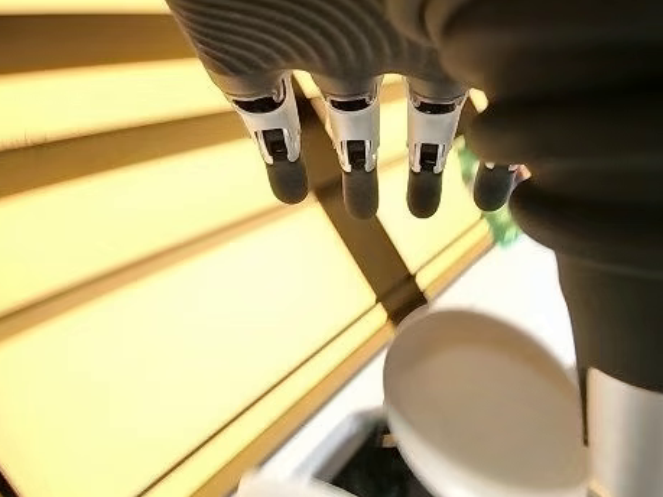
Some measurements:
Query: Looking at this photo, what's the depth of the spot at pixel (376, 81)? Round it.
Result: Roughly 13 cm from the viewpoint.
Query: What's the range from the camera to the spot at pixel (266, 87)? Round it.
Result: The camera is 11 cm from the spot at pixel (266, 87).
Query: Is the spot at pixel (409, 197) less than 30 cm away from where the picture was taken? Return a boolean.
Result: true
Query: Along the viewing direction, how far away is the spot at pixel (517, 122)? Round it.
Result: Approximately 6 cm.
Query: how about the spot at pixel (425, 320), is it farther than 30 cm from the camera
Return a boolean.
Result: true
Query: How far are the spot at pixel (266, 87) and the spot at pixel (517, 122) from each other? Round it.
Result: Roughly 7 cm.
